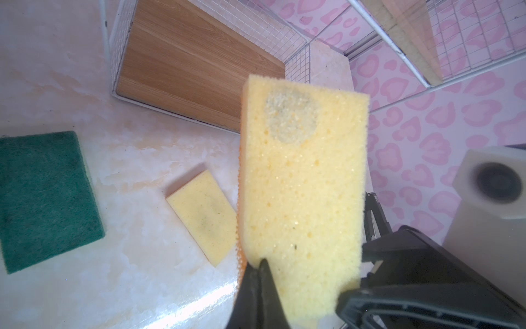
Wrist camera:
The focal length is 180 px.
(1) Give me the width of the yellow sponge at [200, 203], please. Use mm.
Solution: 68mm
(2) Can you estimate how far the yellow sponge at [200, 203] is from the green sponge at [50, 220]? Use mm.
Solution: It's about 148mm.
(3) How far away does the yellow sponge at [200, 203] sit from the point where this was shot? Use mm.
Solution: About 264mm from the camera.
